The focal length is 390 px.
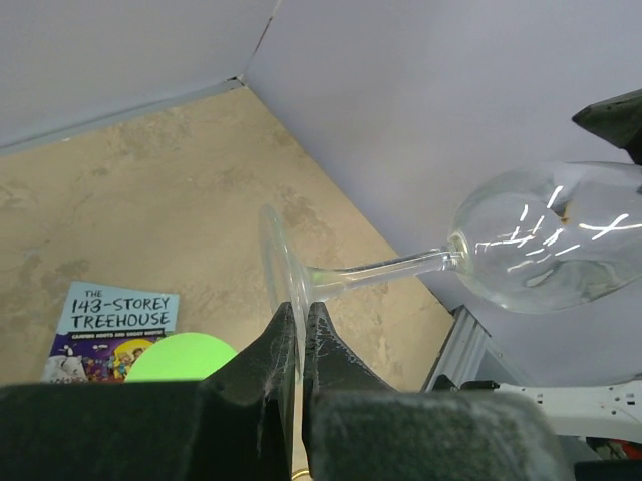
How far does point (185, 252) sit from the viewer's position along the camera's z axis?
603mm

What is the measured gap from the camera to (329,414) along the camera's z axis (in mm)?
32

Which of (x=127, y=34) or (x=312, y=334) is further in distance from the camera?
(x=127, y=34)

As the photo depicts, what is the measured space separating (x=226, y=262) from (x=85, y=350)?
0.775 ft

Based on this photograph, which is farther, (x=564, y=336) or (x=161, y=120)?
(x=564, y=336)

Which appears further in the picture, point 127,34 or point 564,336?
point 564,336

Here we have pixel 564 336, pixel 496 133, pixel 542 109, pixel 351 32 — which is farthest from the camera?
pixel 564 336

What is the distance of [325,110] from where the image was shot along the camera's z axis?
0.84 meters

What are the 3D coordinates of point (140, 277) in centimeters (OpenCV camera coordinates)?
(-26.1, 4.7, 54.7)

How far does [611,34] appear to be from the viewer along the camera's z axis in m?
0.54

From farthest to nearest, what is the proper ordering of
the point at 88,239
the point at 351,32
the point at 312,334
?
the point at 351,32, the point at 88,239, the point at 312,334

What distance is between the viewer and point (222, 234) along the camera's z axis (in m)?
0.65

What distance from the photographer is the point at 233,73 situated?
0.86 m

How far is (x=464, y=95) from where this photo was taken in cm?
67.9

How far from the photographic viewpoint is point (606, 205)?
156 millimetres

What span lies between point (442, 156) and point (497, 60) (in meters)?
0.19

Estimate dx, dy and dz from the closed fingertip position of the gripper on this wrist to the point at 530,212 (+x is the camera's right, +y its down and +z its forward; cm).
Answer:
(8.8, -3.7, 0.3)

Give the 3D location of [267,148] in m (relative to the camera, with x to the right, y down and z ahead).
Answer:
(-0.122, -0.197, 0.810)

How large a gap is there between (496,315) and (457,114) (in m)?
0.45

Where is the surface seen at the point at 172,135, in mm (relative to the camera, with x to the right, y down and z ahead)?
(-275, -193, 694)

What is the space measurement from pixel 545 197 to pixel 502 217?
1.9 cm

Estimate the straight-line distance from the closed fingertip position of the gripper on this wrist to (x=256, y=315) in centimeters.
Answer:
48.8

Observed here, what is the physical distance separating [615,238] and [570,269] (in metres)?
0.02

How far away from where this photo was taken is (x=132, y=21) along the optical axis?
1.802ft

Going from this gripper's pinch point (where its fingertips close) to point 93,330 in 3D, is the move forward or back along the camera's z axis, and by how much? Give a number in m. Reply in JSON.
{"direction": "forward", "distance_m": 0.319}

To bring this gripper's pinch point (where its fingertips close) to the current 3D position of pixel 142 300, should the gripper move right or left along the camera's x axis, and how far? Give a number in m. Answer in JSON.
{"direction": "left", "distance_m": 0.233}

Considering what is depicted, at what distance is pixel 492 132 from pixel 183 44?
560 mm
